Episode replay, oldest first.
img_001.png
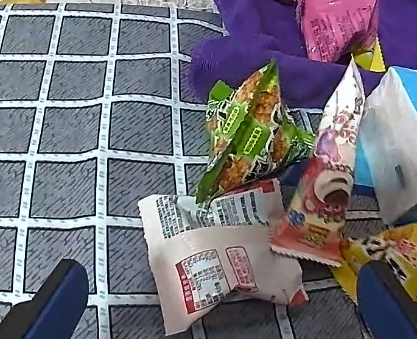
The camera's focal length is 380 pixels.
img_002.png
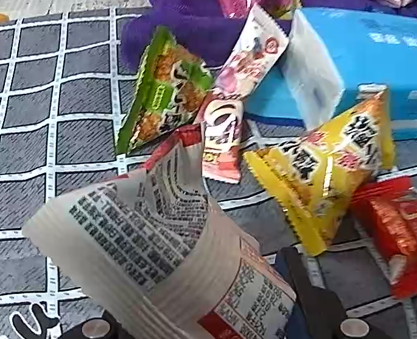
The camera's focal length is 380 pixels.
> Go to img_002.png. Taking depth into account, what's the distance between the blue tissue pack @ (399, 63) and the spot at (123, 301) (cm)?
roughly 21.0cm
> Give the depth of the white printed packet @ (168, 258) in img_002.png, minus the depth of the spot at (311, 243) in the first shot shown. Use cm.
-10.3cm
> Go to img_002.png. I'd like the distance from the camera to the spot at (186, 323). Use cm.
roughly 7.4cm
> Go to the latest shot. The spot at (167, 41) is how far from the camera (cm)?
roughly 19.5cm
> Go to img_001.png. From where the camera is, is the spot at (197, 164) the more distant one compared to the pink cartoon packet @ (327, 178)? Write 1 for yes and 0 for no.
1
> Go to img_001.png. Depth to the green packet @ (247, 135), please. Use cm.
roughly 17.3cm
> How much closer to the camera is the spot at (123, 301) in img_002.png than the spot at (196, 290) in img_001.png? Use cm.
8.4cm
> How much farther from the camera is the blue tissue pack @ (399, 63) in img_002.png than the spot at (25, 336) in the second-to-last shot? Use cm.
13.2cm
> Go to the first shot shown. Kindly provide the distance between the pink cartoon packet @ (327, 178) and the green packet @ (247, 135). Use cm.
roughly 4.5cm
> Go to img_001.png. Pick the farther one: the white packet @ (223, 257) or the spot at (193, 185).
the spot at (193, 185)
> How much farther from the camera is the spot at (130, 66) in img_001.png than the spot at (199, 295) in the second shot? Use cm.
15.8cm
